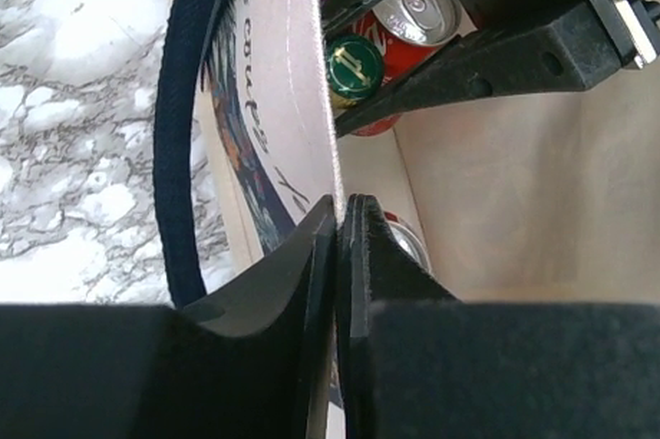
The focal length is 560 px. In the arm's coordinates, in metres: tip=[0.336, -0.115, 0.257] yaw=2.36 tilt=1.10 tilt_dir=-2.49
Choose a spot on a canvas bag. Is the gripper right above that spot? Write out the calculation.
Canvas bag: at (537, 195)
Spot straight below the gripper: (271, 238)
Gap right in the picture ≈ 0.138 m
Gap up in the picture ≈ 0.020 m
Picture right, in the arm's axes = (cos(yaw), sin(yaw)) = (cos(2.36), sin(2.36)) = (-0.710, 0.704)
Picture up, in the arm's axes = (-sin(yaw), cos(yaw)) = (-0.704, -0.710)
Move = gap right × picture right + gap up × picture up = 0.138 × (-0.710, 0.704) + 0.020 × (-0.704, -0.710) = (-0.112, 0.083) m
Goal = tip + move = (0.336, -0.115) + (-0.112, 0.083) = (0.224, -0.032) m
Distance to move = √((-0.112)² + 0.083²) = 0.139 m
Lined up (within 0.02 m)? 0.139 ≥ 0.02, so no
